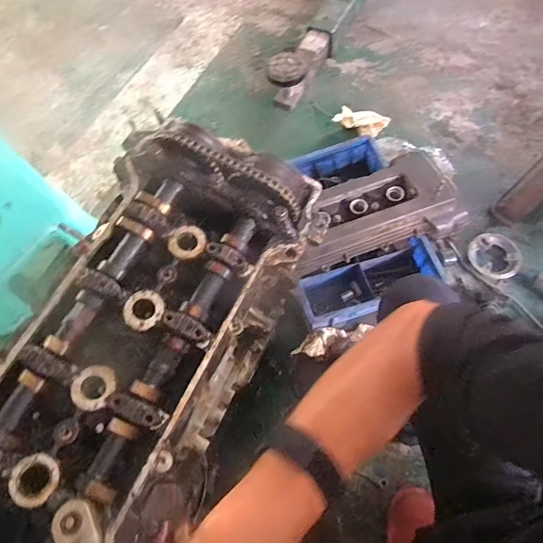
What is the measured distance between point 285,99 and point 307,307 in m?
0.799

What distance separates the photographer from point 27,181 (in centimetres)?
86.2

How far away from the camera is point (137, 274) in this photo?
16.79 inches

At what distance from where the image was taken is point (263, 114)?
1.377 meters

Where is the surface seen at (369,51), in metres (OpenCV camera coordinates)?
(0.320, -0.720, 1.311)

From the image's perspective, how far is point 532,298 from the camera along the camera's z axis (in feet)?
2.964

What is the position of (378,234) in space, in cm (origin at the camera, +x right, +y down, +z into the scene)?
(23.2, -8.0, 86.7)

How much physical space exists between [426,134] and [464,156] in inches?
5.69

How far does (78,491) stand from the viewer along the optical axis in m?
0.344

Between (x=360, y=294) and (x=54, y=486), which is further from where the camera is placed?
(x=360, y=294)

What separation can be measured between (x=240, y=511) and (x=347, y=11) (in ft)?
4.784

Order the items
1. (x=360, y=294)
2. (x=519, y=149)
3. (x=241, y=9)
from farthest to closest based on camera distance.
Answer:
1. (x=241, y=9)
2. (x=519, y=149)
3. (x=360, y=294)

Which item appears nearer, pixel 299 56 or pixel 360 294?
pixel 360 294

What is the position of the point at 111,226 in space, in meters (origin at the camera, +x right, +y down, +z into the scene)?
(-0.175, -0.049, 0.443)

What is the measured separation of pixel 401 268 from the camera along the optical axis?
94.0 cm

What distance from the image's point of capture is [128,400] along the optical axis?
368 mm

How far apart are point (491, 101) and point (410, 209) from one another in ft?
1.899

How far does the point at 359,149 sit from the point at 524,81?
57.7 centimetres

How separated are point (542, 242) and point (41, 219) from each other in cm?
112.9

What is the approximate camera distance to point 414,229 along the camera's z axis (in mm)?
863

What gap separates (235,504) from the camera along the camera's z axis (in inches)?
10.26

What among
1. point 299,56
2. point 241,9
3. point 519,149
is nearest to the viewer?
point 519,149

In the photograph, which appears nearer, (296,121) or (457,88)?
(457,88)
